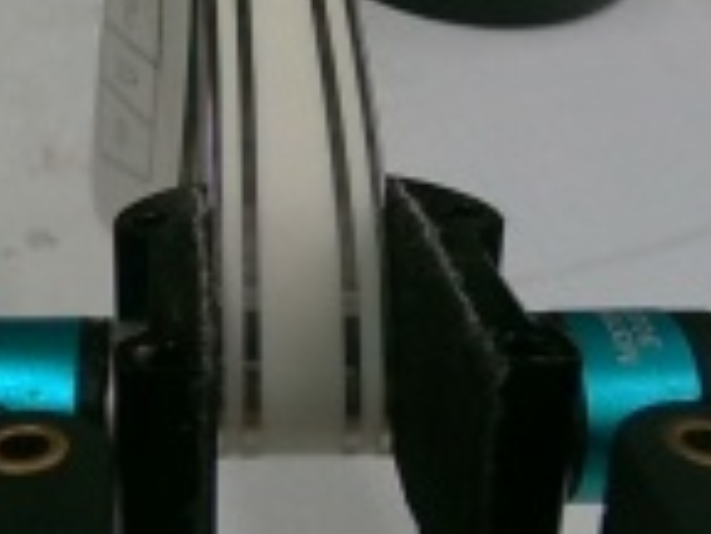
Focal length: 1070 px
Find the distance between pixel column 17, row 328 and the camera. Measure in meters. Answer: 0.084 m
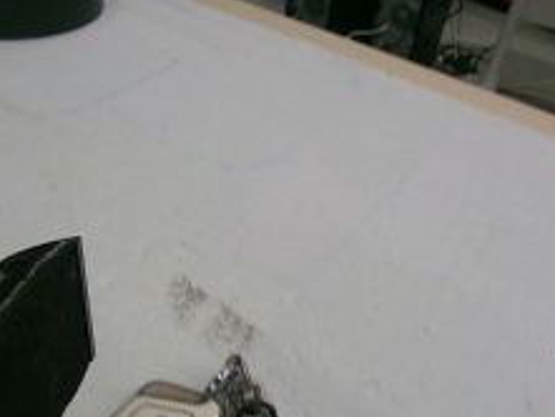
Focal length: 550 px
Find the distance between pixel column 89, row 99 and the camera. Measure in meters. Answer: 0.377 m
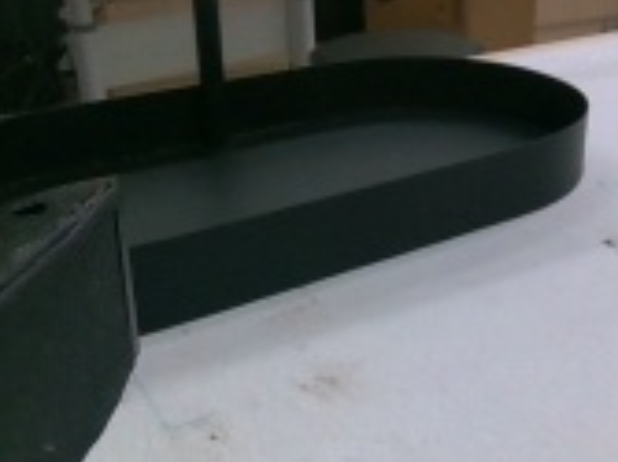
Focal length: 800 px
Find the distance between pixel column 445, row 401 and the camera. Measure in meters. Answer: 0.206 m
